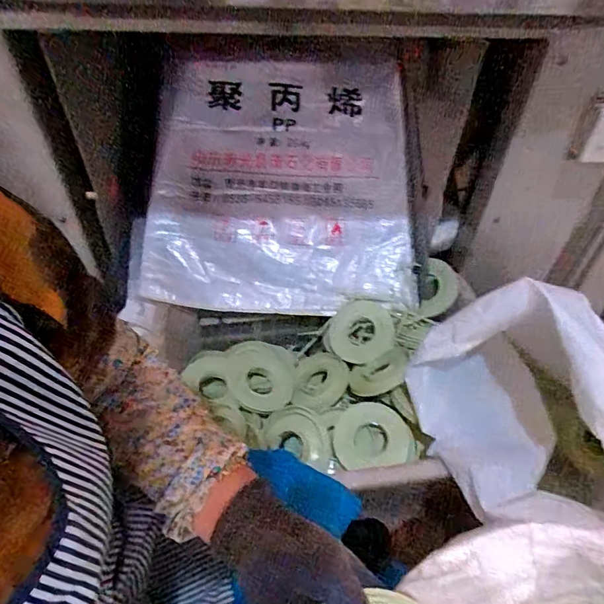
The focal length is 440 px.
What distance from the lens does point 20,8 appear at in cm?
51.2

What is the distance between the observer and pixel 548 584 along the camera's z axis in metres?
0.42

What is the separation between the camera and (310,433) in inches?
29.78

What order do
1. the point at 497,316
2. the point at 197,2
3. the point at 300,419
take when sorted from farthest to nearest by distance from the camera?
the point at 300,419
the point at 497,316
the point at 197,2

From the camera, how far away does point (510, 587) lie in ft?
1.36

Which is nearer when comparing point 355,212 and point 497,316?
point 497,316

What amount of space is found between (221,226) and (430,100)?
20.17 inches

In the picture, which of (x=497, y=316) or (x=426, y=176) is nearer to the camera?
(x=497, y=316)

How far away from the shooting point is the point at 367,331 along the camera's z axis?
2.986ft

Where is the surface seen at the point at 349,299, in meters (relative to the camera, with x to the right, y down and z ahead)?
(0.099, -0.005, 0.928)

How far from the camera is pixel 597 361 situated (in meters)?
0.53

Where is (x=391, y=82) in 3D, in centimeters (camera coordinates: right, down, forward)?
(19.4, -47.4, 96.0)

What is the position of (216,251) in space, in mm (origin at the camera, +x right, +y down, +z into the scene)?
(-183, -108, 946)

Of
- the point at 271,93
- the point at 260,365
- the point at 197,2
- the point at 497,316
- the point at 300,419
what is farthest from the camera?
the point at 271,93

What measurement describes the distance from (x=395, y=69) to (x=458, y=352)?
0.62m

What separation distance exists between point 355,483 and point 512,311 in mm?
333

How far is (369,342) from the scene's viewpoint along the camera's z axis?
0.91 metres

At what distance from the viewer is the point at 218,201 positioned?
972 millimetres

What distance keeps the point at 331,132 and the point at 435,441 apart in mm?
693

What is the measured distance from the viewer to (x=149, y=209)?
0.94 meters

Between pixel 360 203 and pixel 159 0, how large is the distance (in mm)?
573

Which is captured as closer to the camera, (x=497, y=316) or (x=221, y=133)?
(x=497, y=316)

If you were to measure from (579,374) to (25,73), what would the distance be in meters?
0.87
